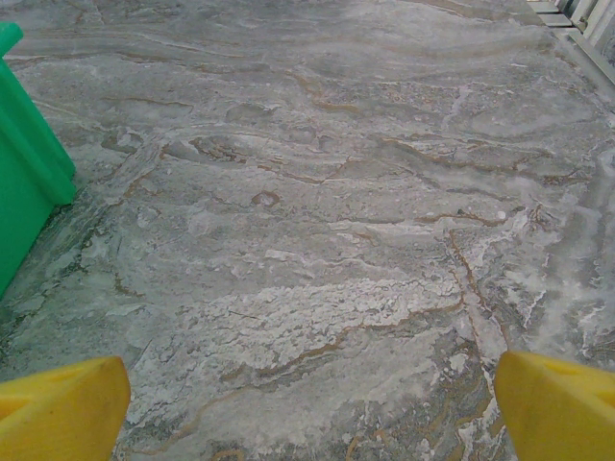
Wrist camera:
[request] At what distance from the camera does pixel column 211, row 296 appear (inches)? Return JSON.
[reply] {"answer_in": 6.6}
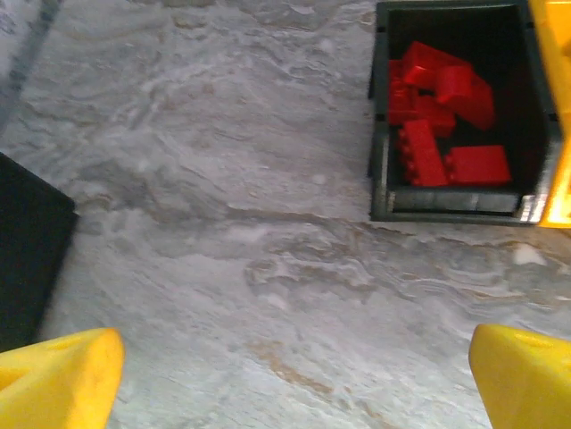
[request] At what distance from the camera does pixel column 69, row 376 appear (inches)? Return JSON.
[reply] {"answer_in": 2.9}
